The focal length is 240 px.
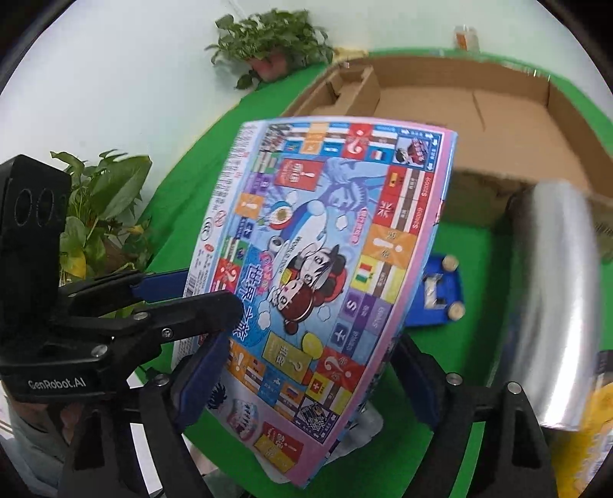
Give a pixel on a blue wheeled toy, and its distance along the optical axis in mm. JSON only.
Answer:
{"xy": [441, 291], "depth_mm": 150}

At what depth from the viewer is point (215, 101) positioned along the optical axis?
0.750 m

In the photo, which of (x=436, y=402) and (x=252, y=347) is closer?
(x=436, y=402)

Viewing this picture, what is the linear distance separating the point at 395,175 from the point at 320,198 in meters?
0.033

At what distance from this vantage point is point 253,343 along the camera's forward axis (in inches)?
4.25

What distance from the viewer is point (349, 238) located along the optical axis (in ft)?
0.290

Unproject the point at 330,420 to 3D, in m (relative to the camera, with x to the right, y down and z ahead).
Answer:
(0.009, 0.064, 0.083)

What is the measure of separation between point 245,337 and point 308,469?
7.5cm

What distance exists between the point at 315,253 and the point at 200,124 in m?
0.948

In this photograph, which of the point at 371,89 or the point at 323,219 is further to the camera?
the point at 371,89

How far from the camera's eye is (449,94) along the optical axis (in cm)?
25.1

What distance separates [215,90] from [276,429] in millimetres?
1092

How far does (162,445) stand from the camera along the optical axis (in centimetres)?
4.0

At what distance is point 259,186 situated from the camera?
11.6 cm

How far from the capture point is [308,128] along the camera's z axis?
0.341ft

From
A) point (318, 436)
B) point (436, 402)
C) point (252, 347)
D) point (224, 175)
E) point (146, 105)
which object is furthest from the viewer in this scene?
point (146, 105)

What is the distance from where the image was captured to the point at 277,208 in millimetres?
109

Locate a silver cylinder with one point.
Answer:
(552, 306)

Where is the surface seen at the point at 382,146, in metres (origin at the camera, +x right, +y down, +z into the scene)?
(0.030, -0.048, 0.083)
